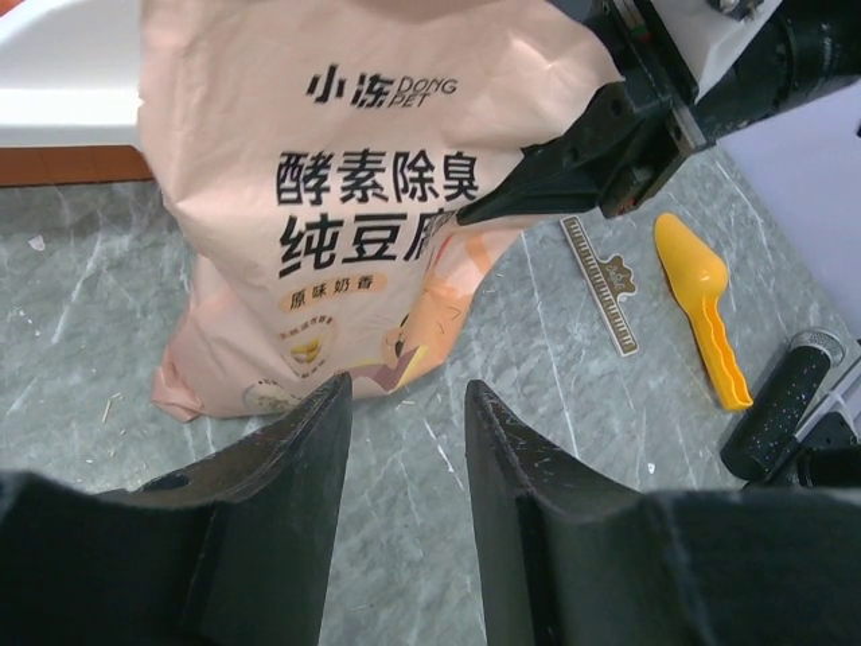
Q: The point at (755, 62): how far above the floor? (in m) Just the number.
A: 0.266
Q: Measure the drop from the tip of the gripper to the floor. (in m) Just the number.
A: 0.228
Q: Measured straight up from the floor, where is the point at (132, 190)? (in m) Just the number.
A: 0.000
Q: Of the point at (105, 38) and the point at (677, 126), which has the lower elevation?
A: point at (105, 38)
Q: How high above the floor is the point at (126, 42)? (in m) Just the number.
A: 0.139
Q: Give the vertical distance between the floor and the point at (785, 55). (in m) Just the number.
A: 0.271
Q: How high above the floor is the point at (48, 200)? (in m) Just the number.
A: 0.000
